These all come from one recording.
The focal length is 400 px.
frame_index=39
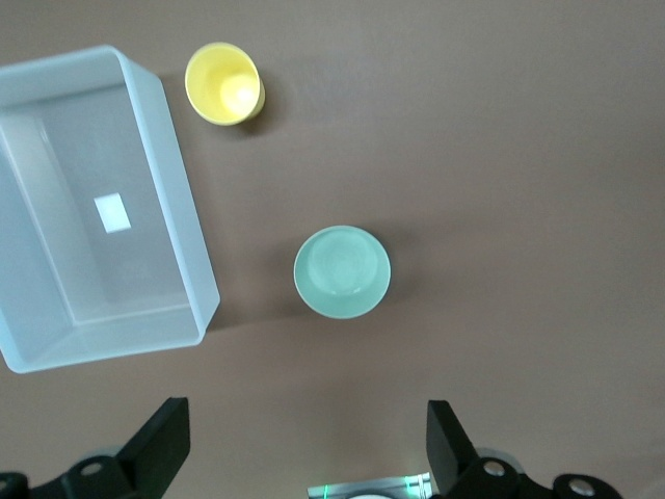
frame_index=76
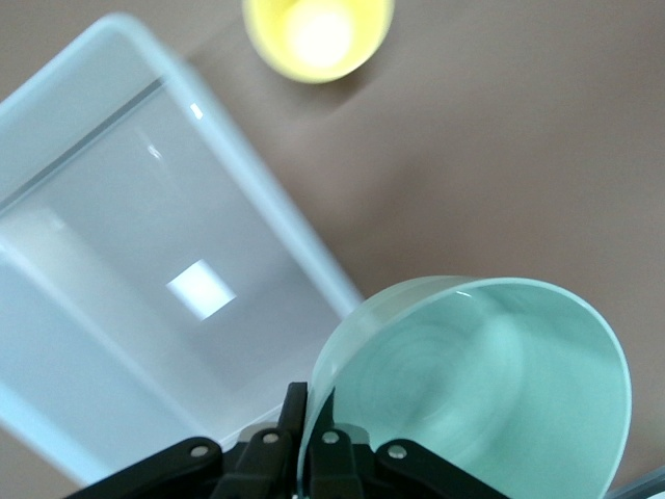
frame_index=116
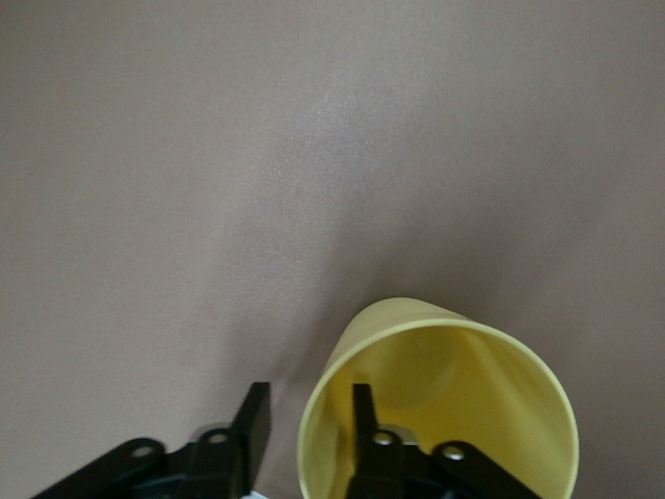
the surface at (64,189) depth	18.9cm
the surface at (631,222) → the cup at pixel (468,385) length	10.8cm
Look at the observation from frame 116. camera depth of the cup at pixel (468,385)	17.4cm
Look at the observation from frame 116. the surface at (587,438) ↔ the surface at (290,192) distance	18.7cm
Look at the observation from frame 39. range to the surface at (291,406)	60.6cm
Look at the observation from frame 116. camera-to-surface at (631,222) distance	18.5cm
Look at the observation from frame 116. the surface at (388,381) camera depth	19.1cm
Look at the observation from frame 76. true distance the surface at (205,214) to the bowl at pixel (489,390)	25.1cm
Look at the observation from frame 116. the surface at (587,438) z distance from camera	19.5cm
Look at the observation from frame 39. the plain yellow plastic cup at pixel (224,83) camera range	47.8cm
